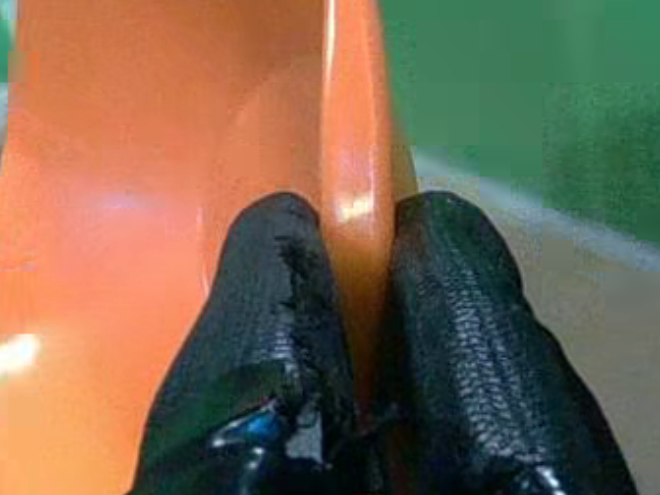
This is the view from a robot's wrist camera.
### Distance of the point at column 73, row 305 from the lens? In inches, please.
9.2 inches

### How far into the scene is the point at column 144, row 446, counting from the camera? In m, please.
0.066 metres

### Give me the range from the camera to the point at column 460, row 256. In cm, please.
7.5 centimetres

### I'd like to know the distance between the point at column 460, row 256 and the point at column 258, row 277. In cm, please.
1.9 centimetres

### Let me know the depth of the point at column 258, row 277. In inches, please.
2.8 inches

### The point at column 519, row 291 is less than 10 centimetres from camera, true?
Yep

